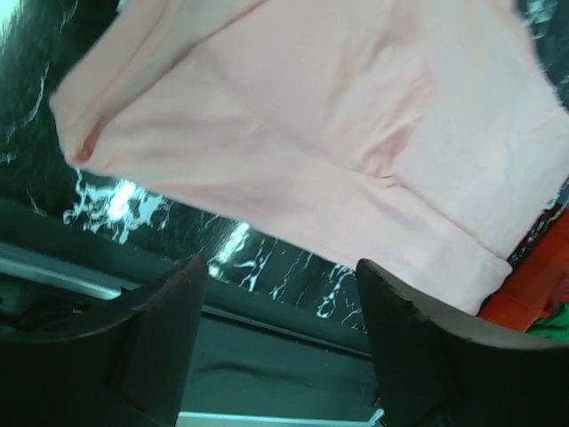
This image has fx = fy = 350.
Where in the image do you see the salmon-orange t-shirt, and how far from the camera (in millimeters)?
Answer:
(356,133), 323 millimetres
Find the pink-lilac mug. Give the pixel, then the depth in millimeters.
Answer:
Pink-lilac mug not visible.
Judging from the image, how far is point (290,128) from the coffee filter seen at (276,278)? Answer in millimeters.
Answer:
Not in the image.
